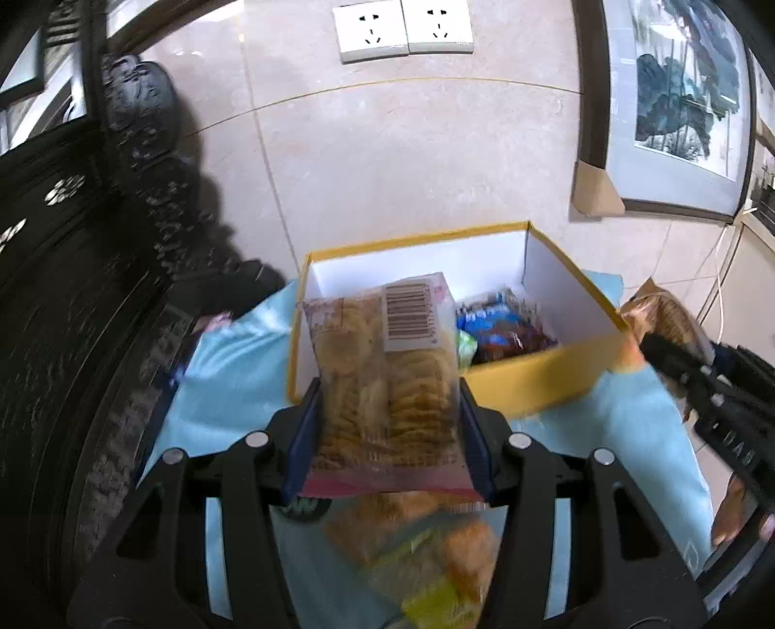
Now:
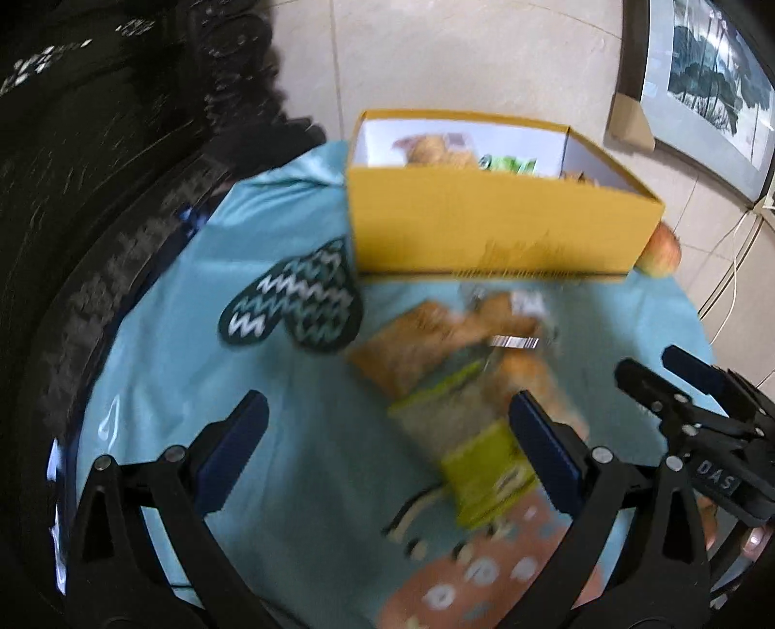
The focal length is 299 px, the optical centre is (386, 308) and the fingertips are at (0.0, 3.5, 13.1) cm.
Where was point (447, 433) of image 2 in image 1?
[404, 588]
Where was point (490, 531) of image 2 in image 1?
out of view
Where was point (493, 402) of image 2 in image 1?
[441, 563]
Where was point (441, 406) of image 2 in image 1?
[401, 566]
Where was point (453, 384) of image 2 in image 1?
[409, 549]
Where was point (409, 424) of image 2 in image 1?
[376, 580]
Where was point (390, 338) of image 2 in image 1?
[355, 514]
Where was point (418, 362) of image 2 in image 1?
[378, 538]
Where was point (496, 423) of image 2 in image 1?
[443, 577]
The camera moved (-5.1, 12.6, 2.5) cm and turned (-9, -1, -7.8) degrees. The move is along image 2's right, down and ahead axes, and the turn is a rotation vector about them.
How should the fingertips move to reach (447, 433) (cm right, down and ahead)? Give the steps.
Same point in image 1: (404, 588)
Lens distortion: too large to triangulate
Depth ≈ 17.6 cm
Right of the camera ≈ 3.9 cm
Down from the camera ≈ 8.0 cm
From the fingertips = (right, down, depth) - fingertips = (3.9, 8.0, 17.6) - (0.0, 3.5, 13.1) = (3.9, 4.5, 4.5) cm
Would closing now pinch that exact spot? no
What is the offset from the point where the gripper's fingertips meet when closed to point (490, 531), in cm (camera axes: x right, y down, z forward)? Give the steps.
Same point in image 1: out of view, so can't triangulate
Depth ≈ 14.6 cm
Right of the camera ≈ 6.8 cm
Down from the camera ≈ 14.6 cm
From the fingertips = (right, down, depth) - fingertips = (6.8, 14.6, 14.6) - (0.0, 3.5, 13.1) = (6.8, 11.1, 1.5) cm
Would closing now pinch that exact spot? no
